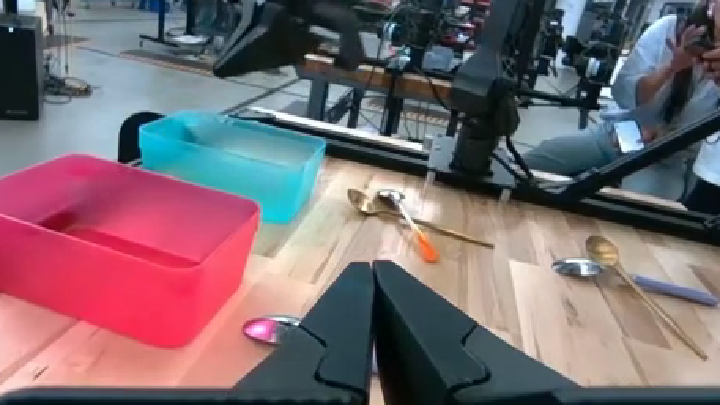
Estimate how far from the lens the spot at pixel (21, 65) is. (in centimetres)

The camera is 299.5 cm from the spot at pixel (21, 65).

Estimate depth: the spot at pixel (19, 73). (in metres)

It's 3.006 m away.

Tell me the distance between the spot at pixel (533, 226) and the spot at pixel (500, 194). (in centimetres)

8.4 cm or so.

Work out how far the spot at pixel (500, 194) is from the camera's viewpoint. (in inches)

I'd estimate 28.9 in.

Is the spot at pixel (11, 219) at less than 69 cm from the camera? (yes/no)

yes

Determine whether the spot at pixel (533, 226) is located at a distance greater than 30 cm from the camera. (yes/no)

yes

